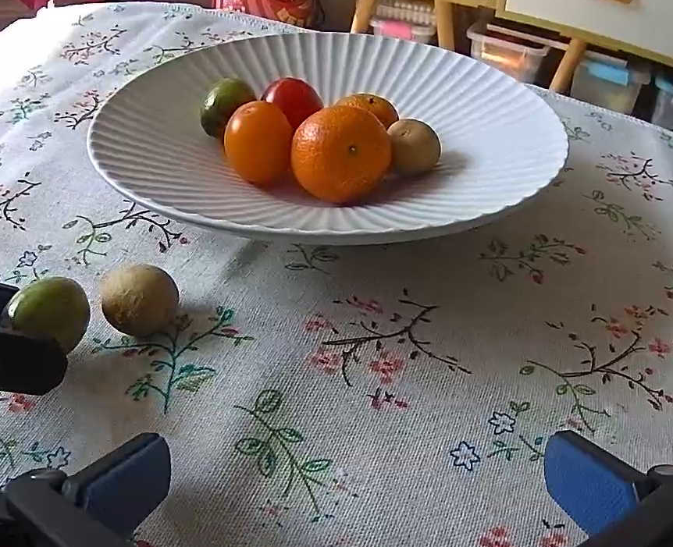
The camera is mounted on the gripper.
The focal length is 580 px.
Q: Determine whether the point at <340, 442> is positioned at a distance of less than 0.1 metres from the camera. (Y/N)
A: N
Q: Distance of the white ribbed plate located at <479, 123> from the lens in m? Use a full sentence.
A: In this image, the depth of the white ribbed plate located at <479, 123> is roughly 0.271 metres.
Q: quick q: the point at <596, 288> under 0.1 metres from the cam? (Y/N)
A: N
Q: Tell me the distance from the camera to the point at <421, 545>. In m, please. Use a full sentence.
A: The camera is separated from the point at <421, 545> by 0.143 metres.
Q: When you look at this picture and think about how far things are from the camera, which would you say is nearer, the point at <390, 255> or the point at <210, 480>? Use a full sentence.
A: Looking at the point at <390, 255> and the point at <210, 480>, the camera sits closer to the point at <210, 480>.
